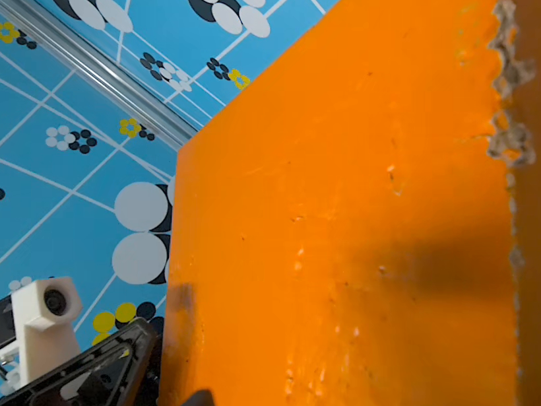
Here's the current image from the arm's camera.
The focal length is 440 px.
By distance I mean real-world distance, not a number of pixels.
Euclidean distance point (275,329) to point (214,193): 10.1 cm
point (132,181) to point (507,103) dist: 76.8 cm
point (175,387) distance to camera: 27.0 cm
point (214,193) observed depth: 24.9 cm
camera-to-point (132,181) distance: 79.8 cm
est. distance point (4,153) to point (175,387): 59.0 cm
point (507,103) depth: 7.3 cm
